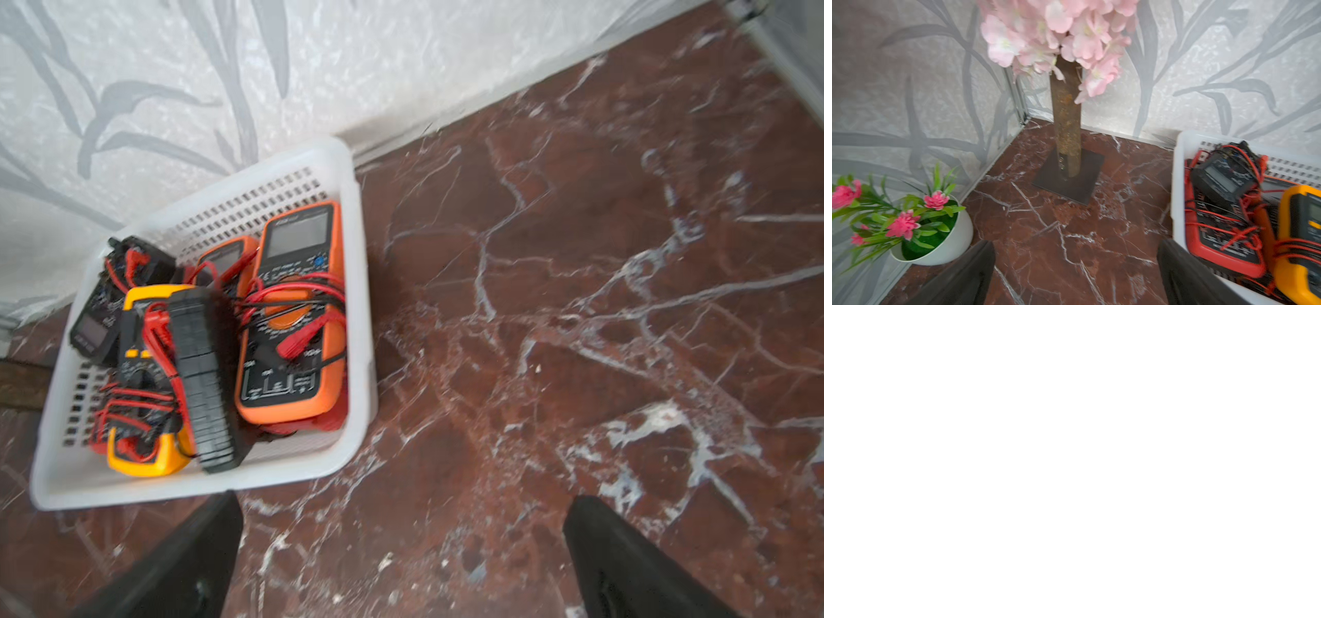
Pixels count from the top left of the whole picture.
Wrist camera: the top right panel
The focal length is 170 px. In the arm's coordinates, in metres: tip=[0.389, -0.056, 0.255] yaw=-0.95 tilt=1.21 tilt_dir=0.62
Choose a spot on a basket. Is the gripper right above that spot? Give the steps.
Basket: pixel (1178, 185)
Going straight down, the gripper lands at: (1076, 294)
Error right in the picture ≈ 0.166 m
Error up in the picture ≈ 0.121 m
Picture right, in the arm's axes = (cos(yaw), sin(yaw)) = (cos(-0.95), sin(-0.95)) = (0.582, -0.813)
Picture up, in the arm's axes = (-sin(yaw), cos(yaw)) = (0.813, 0.582)
Move = error right * picture right + error up * picture up = 0.166 * (0.582, -0.813) + 0.121 * (0.813, 0.582) = (0.195, -0.065) m
Target = tip + move = (0.389, -0.056) + (0.195, -0.065) = (0.584, -0.121) m
Distance to move = sqrt(0.195^2 + (-0.065)^2) = 0.206 m
Lined up (within 0.02 m)? 0.206 >= 0.02, so no
